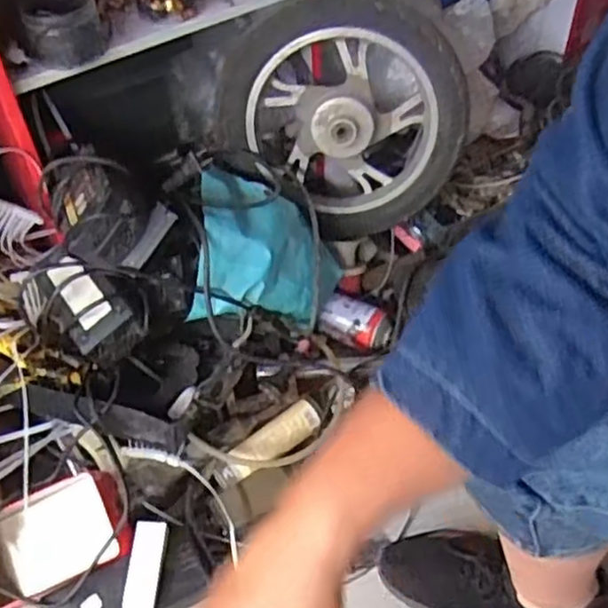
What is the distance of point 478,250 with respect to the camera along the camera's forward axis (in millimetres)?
371

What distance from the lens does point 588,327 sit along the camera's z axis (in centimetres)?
34.2

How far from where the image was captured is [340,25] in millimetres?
934

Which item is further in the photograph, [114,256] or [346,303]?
[346,303]

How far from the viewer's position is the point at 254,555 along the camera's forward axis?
0.33 meters

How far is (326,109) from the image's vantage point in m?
0.98

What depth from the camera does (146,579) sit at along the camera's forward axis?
0.77m

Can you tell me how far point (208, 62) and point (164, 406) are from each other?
0.52 meters

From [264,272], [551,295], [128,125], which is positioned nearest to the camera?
[551,295]

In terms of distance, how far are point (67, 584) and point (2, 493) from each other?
13.2 cm

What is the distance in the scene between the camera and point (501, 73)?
1.43 metres

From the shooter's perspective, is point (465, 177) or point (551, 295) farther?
point (465, 177)

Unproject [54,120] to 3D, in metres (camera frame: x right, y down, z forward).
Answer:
(-0.316, -0.233, 0.899)

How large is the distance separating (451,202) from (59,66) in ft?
2.07

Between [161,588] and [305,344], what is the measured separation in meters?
0.33

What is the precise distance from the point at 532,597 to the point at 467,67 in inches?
28.81

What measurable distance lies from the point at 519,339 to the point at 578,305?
0.03 metres

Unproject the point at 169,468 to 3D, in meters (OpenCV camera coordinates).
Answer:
(-0.163, 0.199, 0.872)

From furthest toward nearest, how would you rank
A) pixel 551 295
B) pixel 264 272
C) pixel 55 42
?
pixel 264 272, pixel 55 42, pixel 551 295

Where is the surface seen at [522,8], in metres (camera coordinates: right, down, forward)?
(0.426, -0.577, 1.371)

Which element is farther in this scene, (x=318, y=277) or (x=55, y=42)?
(x=318, y=277)

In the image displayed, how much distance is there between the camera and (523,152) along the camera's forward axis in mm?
1204

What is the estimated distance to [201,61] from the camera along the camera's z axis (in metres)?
1.05
